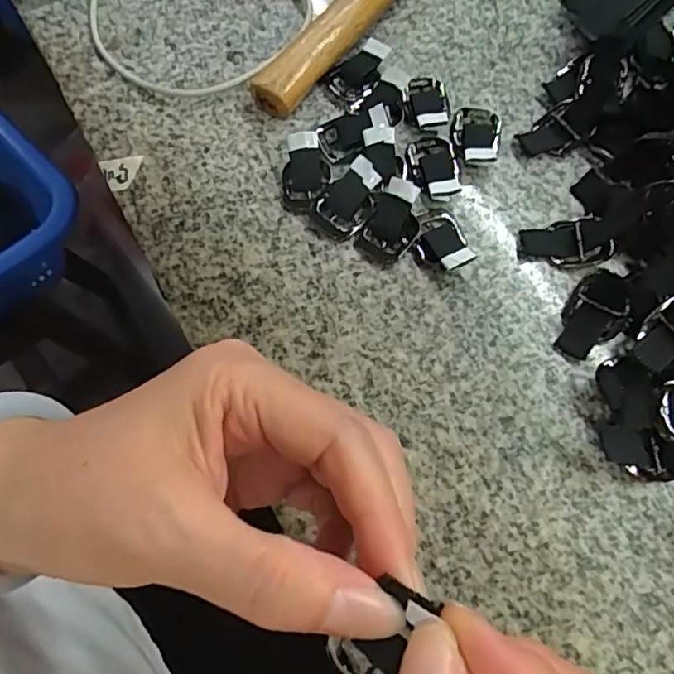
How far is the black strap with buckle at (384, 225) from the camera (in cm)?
28.1
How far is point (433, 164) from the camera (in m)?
0.29
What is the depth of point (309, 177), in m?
0.28
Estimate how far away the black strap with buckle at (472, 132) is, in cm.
30.5
